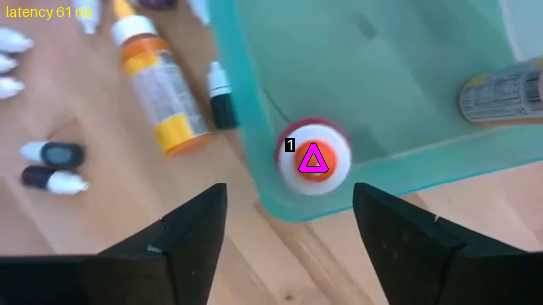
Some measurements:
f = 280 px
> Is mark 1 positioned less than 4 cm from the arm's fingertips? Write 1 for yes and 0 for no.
1
